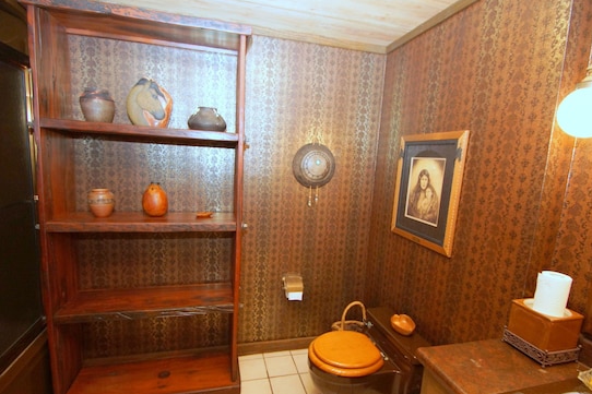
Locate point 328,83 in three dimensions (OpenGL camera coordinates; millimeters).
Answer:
(237, 833, -2286)

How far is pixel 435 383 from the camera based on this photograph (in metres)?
1.13

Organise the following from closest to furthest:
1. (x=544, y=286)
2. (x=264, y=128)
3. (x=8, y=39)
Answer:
(x=544, y=286) < (x=8, y=39) < (x=264, y=128)

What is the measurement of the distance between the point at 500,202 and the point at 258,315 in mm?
1818

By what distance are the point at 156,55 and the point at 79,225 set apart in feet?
3.75

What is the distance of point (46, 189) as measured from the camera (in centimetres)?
162

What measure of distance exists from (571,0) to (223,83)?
1.78 metres

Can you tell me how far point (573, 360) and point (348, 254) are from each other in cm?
150

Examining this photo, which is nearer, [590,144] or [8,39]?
[590,144]

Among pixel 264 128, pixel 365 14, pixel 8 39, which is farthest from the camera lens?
pixel 264 128

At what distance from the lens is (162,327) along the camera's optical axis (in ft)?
7.21

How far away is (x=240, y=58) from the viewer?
5.63 ft

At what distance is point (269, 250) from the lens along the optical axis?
2317 millimetres

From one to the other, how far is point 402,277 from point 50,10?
2495 millimetres

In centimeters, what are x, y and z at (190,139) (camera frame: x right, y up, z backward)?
(-62, 34, -182)

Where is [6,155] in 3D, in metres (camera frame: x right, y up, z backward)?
(-1.43, 0.20, -1.52)

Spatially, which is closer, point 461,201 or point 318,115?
point 461,201

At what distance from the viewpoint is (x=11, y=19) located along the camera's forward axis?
155cm

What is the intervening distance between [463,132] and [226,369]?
2.09 metres

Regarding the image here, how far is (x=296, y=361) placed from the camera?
2.32 m

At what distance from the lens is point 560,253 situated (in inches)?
47.0

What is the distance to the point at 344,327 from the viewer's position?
2224mm

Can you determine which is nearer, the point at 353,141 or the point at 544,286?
the point at 544,286
